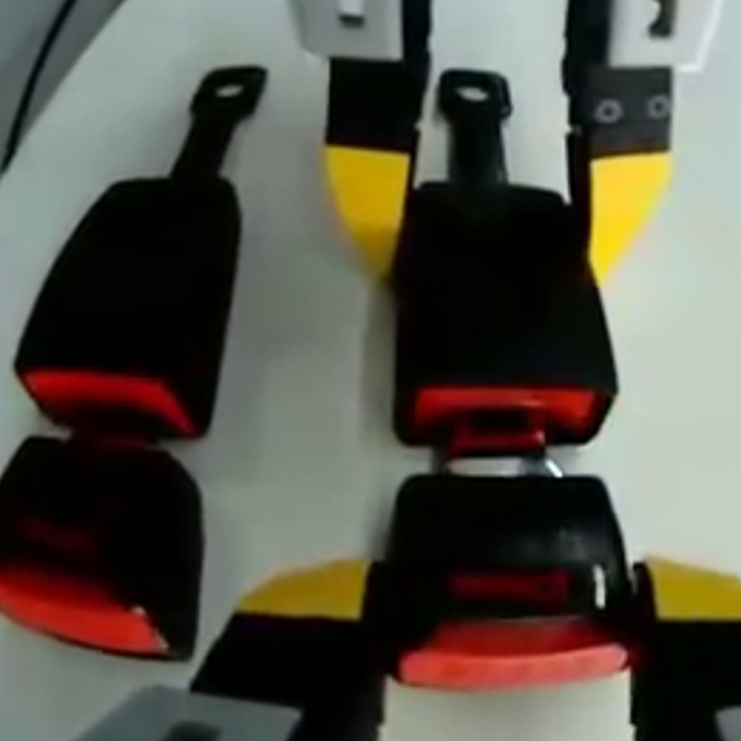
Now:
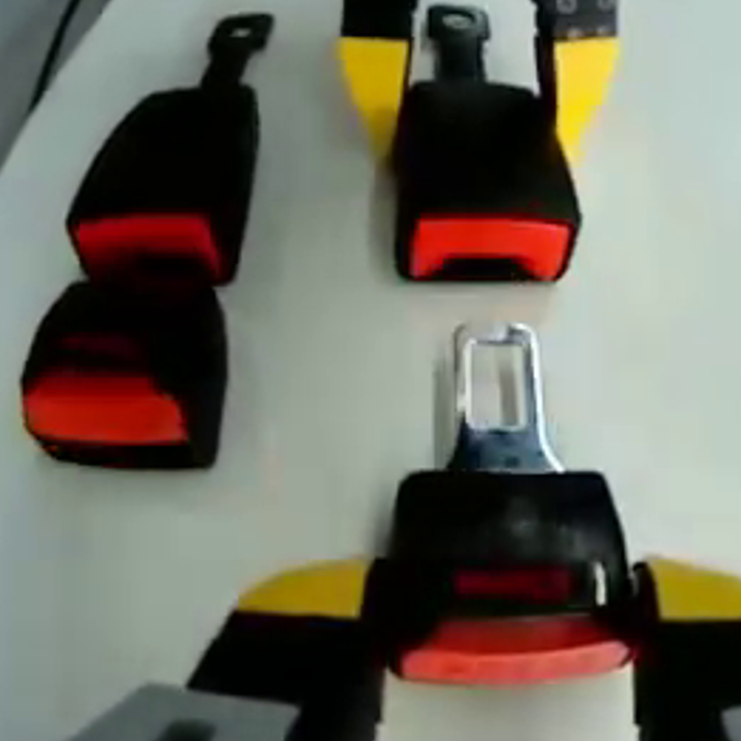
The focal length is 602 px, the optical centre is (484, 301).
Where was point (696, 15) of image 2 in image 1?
out of view
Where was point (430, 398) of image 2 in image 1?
hidden
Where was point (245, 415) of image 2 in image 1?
[226, 596]
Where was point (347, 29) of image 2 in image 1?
[333, 135]
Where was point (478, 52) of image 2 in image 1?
[498, 134]
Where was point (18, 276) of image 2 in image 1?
out of view
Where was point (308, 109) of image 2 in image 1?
[299, 199]
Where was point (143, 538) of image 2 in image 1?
hidden
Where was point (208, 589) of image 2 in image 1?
out of view
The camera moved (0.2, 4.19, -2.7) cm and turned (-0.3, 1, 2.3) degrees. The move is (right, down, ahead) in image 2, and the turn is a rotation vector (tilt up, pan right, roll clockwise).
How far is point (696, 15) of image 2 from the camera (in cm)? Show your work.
Same point in image 1: out of view, so can't triangulate
Depth by eye ≈ 30.8 cm
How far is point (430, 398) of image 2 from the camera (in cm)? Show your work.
Same point in image 1: hidden, so can't triangulate
Depth by eye ≈ 15.8 cm
